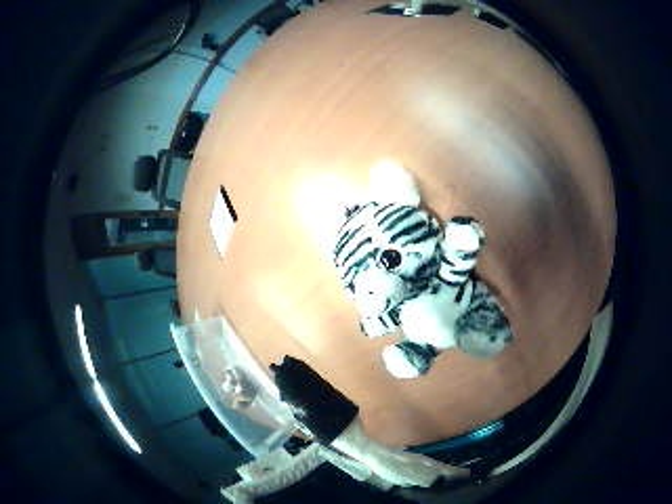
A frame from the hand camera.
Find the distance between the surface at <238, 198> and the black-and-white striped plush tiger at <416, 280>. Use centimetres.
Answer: 38.3 centimetres.
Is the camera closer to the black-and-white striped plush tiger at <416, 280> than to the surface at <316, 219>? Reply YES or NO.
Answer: YES.
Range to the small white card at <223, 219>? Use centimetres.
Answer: 36.5 centimetres.
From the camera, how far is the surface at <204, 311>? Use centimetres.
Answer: 58.1 centimetres.
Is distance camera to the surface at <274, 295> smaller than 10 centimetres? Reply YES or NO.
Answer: NO.
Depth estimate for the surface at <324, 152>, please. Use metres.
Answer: 0.201 metres.
